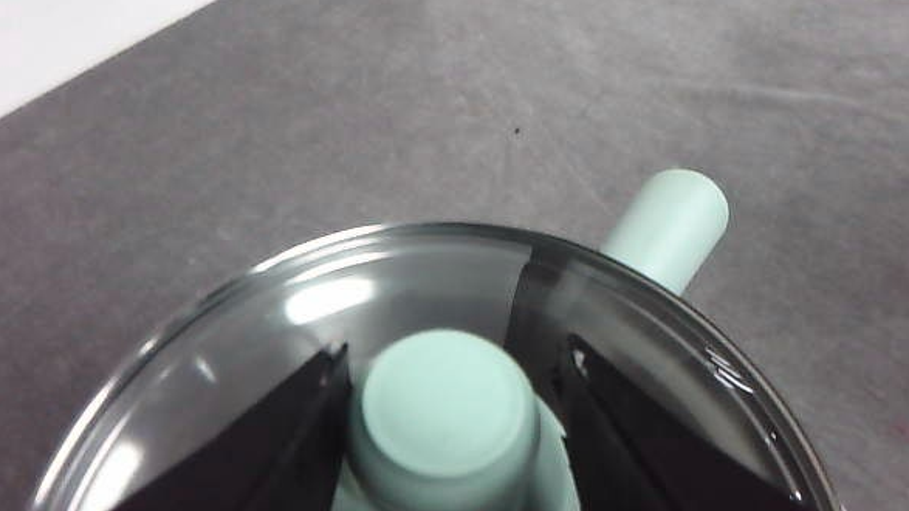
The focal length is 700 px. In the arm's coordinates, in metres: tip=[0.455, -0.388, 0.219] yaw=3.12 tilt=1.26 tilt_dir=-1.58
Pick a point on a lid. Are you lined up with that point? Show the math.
Lid: pixel (369, 287)
Going straight down, the gripper lands at: (460, 360)
Gap right in the picture ≈ -0.025 m
Gap up in the picture ≈ 0.054 m
Picture right, in the arm's axes = (cos(yaw), sin(yaw)) = (cos(3.12), sin(3.12)) = (-1.000, 0.022)
Picture up, in the arm's axes = (-sin(yaw), cos(yaw)) = (-0.022, -1.000)
Move = gap right * picture right + gap up * picture up = -0.025 * (-1.000, 0.022) + 0.054 * (-0.022, -1.000) = (0.024, -0.055) m
Target = tip + move = (0.455, -0.388) + (0.024, -0.055) = (0.479, -0.443) m
Length of the move = sqrt(0.024^2 + (-0.055)^2) = 0.060 m
Lined up (within 0.02 m)? 0.060 >= 0.02, so no
